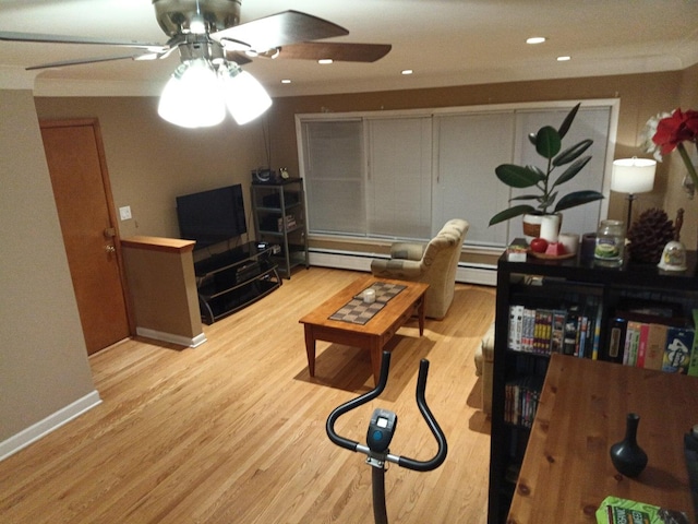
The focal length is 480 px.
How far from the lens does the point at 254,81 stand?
1407mm

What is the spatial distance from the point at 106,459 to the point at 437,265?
9.88ft

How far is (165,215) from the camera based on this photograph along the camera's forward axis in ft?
16.0

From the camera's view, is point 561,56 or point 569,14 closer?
point 569,14

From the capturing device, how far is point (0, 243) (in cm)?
284

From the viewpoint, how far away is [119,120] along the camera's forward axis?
4.34 m

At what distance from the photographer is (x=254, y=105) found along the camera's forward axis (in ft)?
4.70

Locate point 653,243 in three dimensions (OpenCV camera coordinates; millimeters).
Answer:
(1150, -68, 1816)

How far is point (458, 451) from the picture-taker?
286 cm

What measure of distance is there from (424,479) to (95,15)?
104 inches

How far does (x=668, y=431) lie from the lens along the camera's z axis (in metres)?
1.38

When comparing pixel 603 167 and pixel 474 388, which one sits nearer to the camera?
pixel 474 388

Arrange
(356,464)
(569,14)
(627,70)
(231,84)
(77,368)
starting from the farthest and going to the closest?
1. (627,70)
2. (77,368)
3. (356,464)
4. (569,14)
5. (231,84)

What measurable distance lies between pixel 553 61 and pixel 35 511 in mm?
5008

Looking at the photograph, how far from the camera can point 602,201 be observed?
15.6ft

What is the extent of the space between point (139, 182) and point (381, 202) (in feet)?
8.96

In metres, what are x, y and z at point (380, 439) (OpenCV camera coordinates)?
(0.08, 0.46, 1.25)

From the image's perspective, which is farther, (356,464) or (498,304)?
(356,464)

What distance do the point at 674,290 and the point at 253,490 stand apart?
223cm

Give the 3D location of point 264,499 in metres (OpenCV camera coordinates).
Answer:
(-0.45, 1.26, 2.55)

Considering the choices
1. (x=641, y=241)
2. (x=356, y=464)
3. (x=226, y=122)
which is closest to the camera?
(x=641, y=241)

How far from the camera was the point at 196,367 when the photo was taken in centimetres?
395

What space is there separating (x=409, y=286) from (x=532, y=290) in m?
2.18
